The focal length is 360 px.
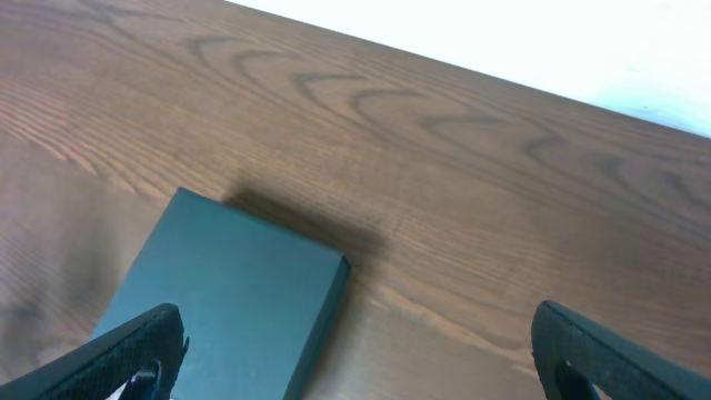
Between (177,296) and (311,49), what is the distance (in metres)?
0.398

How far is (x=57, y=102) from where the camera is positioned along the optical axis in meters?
0.567

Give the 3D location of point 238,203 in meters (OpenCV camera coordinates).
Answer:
(-0.150, 0.008, 0.476)

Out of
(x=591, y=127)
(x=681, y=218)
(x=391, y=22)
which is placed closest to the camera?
(x=681, y=218)

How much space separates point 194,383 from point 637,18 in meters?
0.578

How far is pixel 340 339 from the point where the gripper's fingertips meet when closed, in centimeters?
33.5

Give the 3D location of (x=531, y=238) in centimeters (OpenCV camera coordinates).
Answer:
(21.2, 4.8, 42.4)

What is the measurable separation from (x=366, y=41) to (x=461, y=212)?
301 mm

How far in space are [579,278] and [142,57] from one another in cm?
70.2

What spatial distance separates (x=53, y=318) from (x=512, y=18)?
67.9 centimetres

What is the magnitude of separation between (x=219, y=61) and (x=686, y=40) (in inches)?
23.40

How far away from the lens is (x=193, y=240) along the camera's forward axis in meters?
0.373

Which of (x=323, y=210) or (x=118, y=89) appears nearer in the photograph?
(x=323, y=210)

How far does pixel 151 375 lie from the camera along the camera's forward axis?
3.42 inches

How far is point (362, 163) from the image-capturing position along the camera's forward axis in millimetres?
479

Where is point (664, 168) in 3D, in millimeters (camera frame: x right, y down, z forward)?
(384, -36, 438)

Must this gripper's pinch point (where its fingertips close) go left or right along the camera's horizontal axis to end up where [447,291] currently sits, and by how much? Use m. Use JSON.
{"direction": "right", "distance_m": 0.109}

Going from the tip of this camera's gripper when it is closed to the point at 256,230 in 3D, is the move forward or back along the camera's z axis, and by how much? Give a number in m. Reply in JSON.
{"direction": "forward", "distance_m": 0.276}

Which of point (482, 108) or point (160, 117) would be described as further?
point (160, 117)

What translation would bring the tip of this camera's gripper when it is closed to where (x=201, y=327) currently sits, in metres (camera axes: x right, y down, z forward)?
(-0.144, 0.089, 0.247)

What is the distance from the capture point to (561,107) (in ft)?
1.574

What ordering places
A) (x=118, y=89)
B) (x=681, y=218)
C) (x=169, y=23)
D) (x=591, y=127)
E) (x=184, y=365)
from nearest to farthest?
(x=184, y=365), (x=681, y=218), (x=591, y=127), (x=118, y=89), (x=169, y=23)

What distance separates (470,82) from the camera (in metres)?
0.507

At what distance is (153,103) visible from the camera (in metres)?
0.547

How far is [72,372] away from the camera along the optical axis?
0.212ft

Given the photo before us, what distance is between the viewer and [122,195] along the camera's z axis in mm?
497

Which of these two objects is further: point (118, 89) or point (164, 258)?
point (118, 89)
